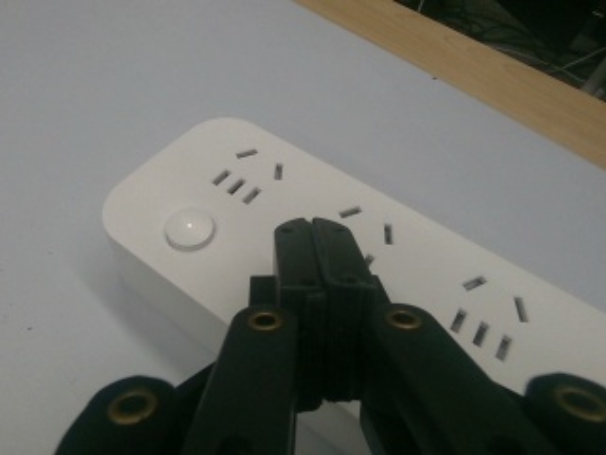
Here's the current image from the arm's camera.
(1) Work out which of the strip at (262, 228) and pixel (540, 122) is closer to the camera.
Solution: The strip at (262, 228) is closest.
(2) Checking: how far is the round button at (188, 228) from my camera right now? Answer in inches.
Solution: Close to 4.7 in.
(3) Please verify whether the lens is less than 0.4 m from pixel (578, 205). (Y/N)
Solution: Y
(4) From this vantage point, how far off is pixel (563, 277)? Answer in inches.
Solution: The depth is 6.8 in.
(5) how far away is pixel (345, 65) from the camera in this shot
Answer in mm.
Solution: 239 mm from the camera.
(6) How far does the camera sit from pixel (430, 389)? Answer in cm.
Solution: Its depth is about 5.6 cm.
